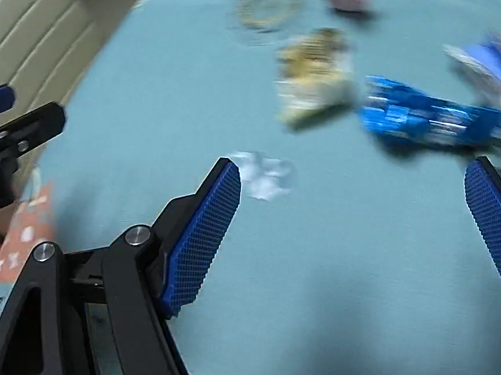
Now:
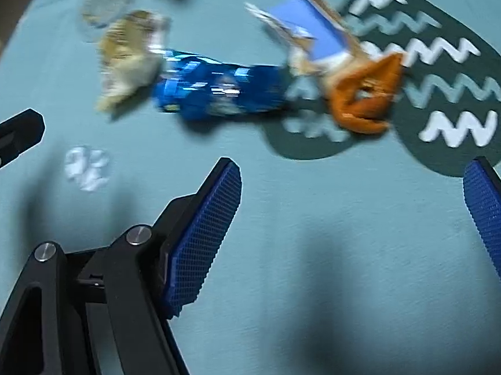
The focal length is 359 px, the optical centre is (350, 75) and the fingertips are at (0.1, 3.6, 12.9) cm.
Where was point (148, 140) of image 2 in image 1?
[339, 156]
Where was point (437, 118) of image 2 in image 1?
out of view
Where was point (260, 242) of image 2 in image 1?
[455, 259]
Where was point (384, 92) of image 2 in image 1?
out of view
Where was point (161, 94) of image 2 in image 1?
[380, 118]
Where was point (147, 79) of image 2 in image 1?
[342, 98]
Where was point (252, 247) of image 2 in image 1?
[446, 263]
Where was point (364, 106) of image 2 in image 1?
out of view
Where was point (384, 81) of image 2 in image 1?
out of view
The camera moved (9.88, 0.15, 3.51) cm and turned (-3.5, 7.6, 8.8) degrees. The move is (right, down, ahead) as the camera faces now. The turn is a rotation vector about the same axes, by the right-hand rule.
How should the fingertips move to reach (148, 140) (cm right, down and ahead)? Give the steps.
Same point in image 1: (339, 156)
Lens distortion: too large to triangulate
Estimated depth ≈ 20.1 cm
Right of the camera ≈ -13.0 cm
Down from the camera ≈ 4.2 cm
From the fingertips = (right, down, depth) - fingertips = (-13.0, 4.2, 20.1) - (0.1, 3.6, 12.9) = (-13.1, 0.6, 7.2) cm
Between the fingers? no
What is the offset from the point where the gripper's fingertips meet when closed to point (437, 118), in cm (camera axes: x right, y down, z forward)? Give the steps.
Same point in image 1: out of view, so can't triangulate
Estimated depth ≈ 19.1 cm
Right of the camera = (x - centre x) * depth / focal length = (437 - 350) * 19.1 / 359 = 4.6 cm
Down from the camera = (y - centre y) * depth / focal length = (118 - 75) * 19.1 / 359 = 2.3 cm
From the fingertips = (right, down, depth) - fingertips = (4.6, 2.3, 19.1) - (0.1, 3.6, 12.9) = (4.5, -1.3, 6.2) cm
Between the fingers? no
